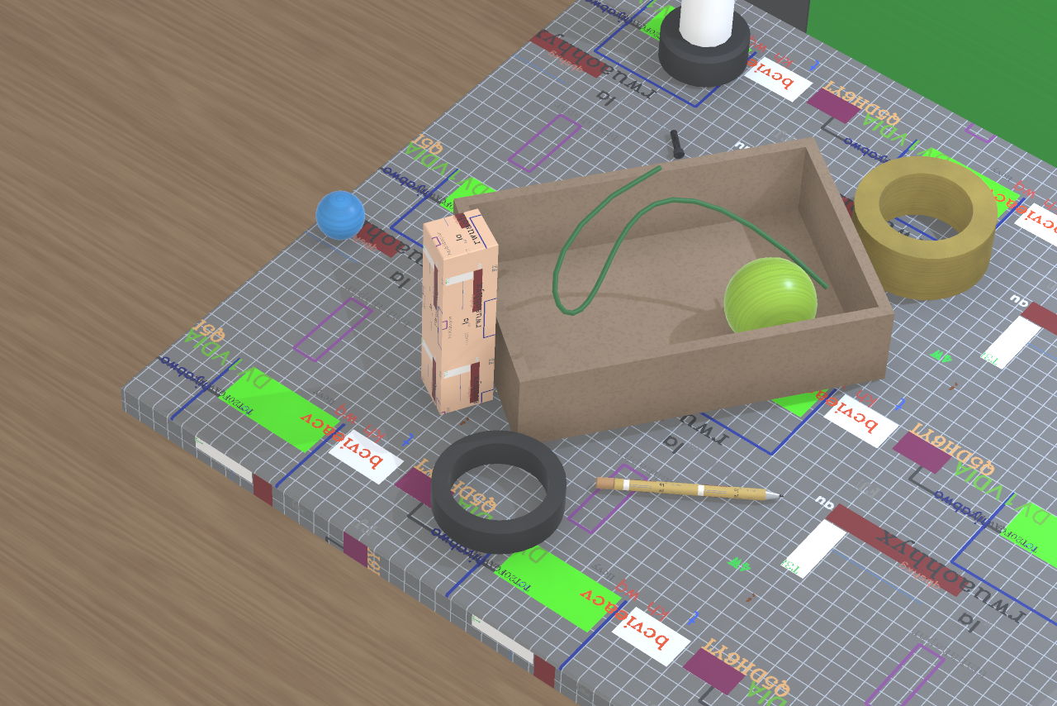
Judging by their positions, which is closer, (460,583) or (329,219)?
(460,583)

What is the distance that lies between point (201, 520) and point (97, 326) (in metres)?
0.31

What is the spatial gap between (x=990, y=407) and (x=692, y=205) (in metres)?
0.30

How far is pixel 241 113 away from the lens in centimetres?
428.8

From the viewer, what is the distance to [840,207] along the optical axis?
287.2 centimetres

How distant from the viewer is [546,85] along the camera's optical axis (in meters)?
3.06

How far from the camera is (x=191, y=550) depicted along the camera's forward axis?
3841 mm

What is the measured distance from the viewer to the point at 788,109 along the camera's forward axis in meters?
3.05

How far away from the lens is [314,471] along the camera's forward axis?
2770mm

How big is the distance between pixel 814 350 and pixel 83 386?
138.5cm

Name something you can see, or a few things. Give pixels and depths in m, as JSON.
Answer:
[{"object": "bolt", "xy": [676, 145], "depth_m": 3.010}, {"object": "box", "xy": [458, 311], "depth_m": 2.731}]

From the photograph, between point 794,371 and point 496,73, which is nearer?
point 794,371

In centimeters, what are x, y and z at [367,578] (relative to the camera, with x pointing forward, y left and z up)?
(382.3, 16.9, -23.7)

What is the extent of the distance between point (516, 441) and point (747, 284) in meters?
0.22

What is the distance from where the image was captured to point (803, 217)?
2958mm

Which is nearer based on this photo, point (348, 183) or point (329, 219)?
point (329, 219)

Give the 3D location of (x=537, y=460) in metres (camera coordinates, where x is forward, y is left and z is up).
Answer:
(2.757, -0.007, -0.082)

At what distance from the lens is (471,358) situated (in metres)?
2.78
